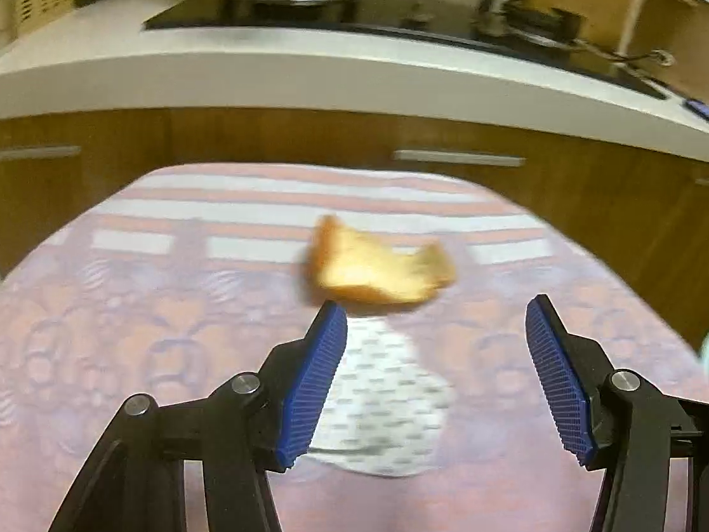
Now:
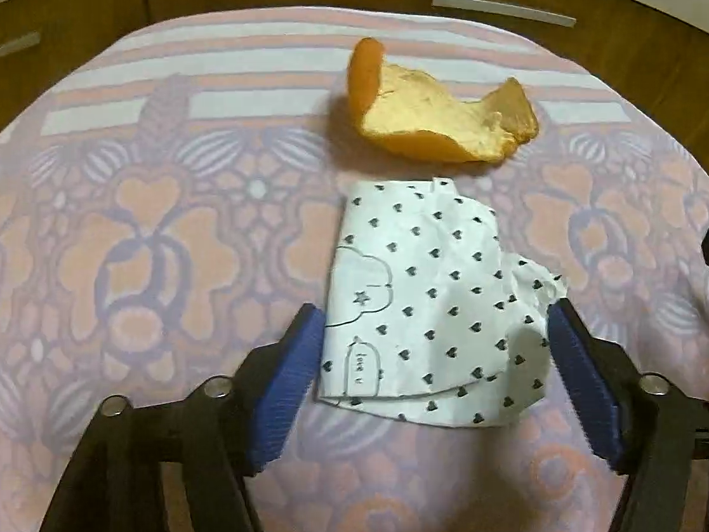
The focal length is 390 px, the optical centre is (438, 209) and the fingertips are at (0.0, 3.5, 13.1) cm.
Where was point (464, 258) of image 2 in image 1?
[388, 370]
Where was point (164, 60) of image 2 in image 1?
[186, 204]
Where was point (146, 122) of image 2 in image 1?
[176, 255]
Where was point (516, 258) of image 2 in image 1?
[424, 371]
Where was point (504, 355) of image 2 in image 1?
[408, 433]
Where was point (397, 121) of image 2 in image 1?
[347, 276]
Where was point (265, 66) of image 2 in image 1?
[261, 219]
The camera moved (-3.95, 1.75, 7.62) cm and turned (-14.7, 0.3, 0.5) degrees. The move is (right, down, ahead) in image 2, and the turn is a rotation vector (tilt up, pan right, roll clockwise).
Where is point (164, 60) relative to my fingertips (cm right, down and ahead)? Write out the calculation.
In image 1: (186, 204)
Lens distortion: too large to triangulate
Depth by eye ≈ 17.1 cm
Right of the camera ≈ -15.8 cm
Down from the camera ≈ -8.6 cm
From the fingertips = (right, down, depth) − fingertips = (-15.8, -8.6, 17.1) − (0.0, 3.5, 13.1) = (-15.8, -12.1, 4.0) cm
Between the fingers? no
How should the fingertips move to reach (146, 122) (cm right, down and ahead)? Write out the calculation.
In image 1: (176, 255)
Lens distortion: too large to triangulate
Depth by eye ≈ 14.6 cm
Right of the camera ≈ -14.1 cm
Down from the camera ≈ -4.2 cm
From the fingertips = (right, down, depth) − fingertips = (-14.1, -4.2, 14.6) − (0.0, 3.5, 13.1) = (-14.1, -7.7, 1.5) cm
Between the fingers? no
